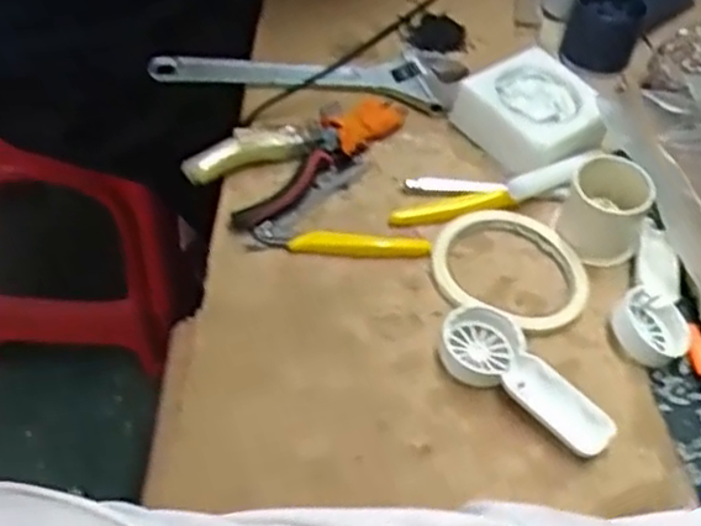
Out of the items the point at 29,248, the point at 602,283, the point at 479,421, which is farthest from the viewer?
the point at 29,248

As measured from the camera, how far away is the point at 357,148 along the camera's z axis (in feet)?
1.956

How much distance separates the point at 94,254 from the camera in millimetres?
1042

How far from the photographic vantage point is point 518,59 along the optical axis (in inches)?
24.45

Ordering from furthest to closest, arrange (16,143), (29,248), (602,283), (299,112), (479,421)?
(29,248) → (16,143) → (299,112) → (602,283) → (479,421)

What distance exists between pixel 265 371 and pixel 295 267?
7.8cm

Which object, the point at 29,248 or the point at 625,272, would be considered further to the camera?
the point at 29,248

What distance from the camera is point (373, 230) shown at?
56.4cm

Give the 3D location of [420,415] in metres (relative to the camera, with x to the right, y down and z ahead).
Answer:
(0.040, 0.088, 0.498)

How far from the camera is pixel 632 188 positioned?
0.563 metres

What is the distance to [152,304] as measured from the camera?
3.623ft

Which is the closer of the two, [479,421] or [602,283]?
[479,421]

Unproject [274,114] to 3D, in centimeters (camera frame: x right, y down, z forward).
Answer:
(-5.4, -10.6, 61.4)

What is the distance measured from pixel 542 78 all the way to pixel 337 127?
0.154 metres

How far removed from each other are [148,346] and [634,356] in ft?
2.564

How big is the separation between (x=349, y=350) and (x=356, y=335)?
0.011 metres

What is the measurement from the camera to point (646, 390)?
515 mm

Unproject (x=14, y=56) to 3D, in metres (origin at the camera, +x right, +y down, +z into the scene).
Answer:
(-0.302, -0.186, 0.779)

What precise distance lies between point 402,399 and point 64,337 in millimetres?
753

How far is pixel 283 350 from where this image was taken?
0.504 meters

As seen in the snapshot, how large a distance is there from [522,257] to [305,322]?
154 millimetres

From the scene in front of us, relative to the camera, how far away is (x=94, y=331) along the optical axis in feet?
3.716

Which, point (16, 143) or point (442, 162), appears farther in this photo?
point (16, 143)
